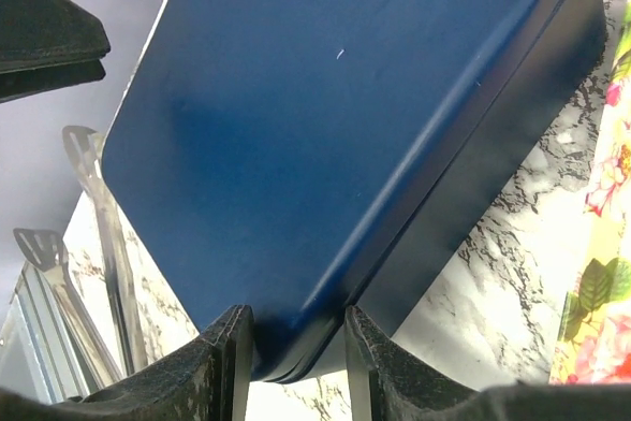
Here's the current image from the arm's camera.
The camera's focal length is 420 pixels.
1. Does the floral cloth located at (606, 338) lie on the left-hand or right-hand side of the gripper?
right
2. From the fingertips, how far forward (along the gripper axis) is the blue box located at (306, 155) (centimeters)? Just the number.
3.9
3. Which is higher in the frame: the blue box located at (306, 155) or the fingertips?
the blue box located at (306, 155)
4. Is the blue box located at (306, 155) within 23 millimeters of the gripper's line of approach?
no
